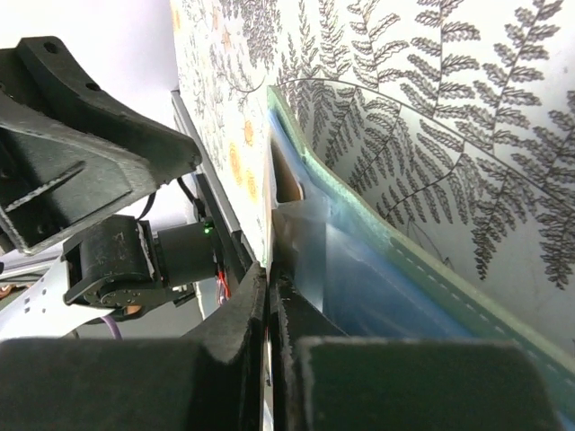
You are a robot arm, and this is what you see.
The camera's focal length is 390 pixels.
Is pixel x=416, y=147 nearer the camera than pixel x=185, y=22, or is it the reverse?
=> pixel x=416, y=147
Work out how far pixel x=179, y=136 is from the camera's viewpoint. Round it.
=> 7 inches
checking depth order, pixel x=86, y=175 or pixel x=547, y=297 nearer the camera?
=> pixel x=547, y=297
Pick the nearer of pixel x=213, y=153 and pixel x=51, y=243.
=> pixel x=51, y=243
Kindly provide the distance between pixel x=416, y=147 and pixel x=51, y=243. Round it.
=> 6 inches
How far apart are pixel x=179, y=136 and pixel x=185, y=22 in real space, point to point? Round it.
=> 11 inches
